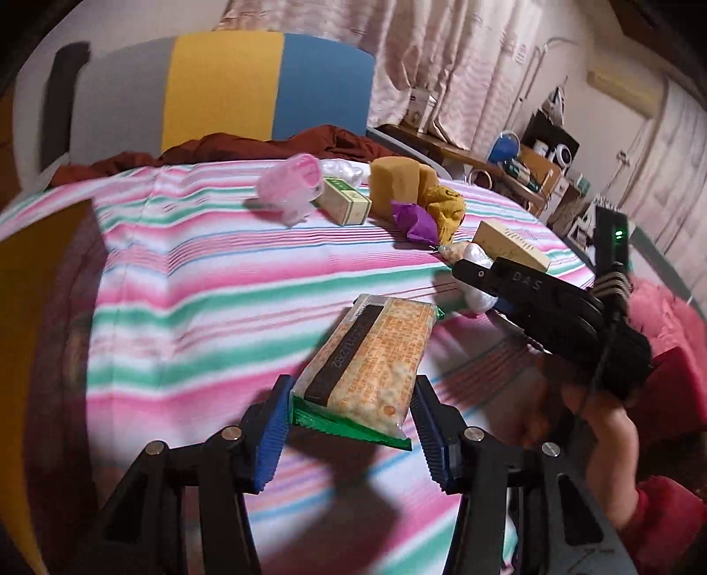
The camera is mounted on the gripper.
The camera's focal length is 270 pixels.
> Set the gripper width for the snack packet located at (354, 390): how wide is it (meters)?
0.048 meters
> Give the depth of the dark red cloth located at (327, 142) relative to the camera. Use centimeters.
54.1 centimeters
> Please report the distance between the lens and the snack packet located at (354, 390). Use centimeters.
10.7 centimeters
